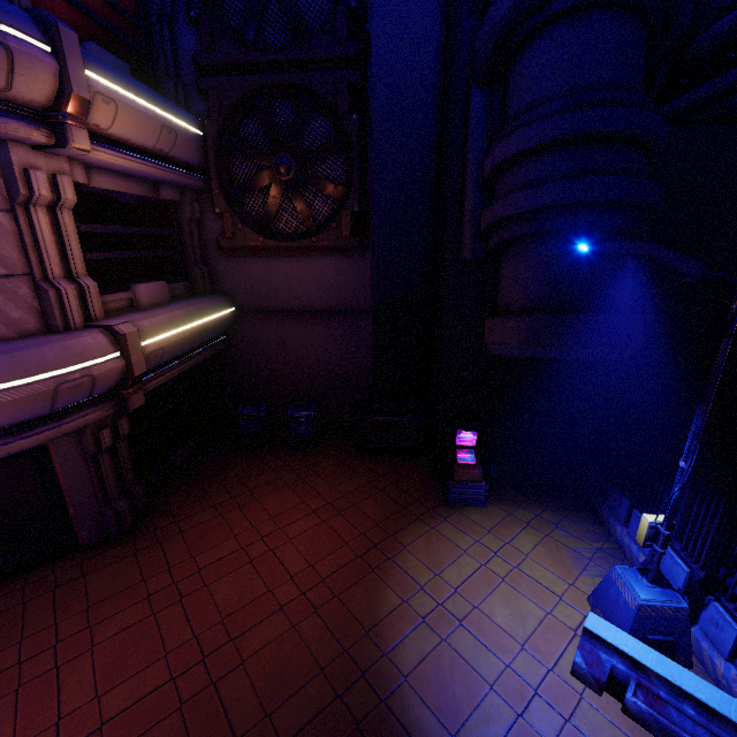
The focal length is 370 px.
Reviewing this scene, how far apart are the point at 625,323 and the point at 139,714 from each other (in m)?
9.06

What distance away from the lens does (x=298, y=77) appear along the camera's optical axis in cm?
885

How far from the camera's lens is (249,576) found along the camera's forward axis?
23.6 feet

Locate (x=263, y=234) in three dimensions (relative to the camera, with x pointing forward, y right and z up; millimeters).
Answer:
(10375, -2967, 3777)

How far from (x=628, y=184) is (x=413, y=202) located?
7147 mm

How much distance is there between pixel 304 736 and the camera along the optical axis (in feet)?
15.9

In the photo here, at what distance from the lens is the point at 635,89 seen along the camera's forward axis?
5.79 meters

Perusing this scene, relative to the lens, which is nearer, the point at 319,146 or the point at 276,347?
the point at 319,146

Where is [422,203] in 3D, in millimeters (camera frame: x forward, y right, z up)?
(11922, 1732, 5346)

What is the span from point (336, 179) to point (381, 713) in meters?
11.0

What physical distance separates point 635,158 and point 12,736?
12.0 meters

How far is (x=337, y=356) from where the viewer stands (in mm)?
12023

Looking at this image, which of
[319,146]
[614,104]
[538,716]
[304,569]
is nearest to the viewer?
[538,716]

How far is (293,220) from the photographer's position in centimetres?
1036

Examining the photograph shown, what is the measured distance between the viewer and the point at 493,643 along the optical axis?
596 cm

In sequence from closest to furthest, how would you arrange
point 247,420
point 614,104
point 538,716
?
point 538,716 < point 614,104 < point 247,420

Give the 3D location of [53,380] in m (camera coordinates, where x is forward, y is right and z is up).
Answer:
(5.91, -5.05, -0.19)

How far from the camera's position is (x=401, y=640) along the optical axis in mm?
6000

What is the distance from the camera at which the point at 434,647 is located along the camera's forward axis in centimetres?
589

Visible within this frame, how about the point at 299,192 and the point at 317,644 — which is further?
the point at 299,192

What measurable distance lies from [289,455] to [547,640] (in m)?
7.70

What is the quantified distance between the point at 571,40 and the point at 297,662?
1054cm

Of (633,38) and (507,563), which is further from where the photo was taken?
(507,563)
